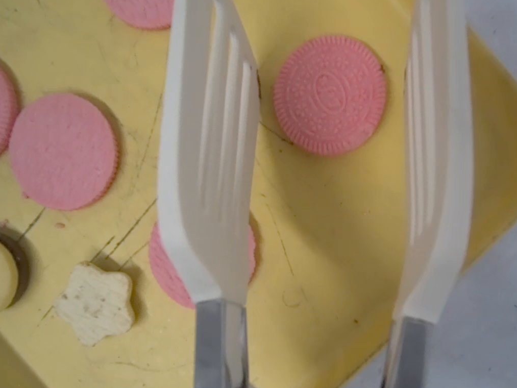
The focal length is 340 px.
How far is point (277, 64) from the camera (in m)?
0.14
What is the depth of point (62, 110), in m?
0.14
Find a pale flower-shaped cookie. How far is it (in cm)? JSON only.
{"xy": [91, 306], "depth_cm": 13.6}
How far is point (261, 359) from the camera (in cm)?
14.1
